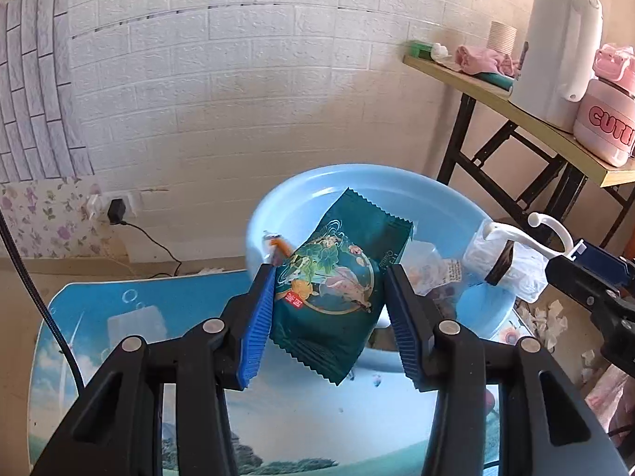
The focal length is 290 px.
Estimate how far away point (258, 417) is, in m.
0.181
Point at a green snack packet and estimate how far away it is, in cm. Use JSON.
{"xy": [328, 303], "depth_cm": 10.5}
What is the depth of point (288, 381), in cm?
21.4
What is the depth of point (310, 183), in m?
0.317
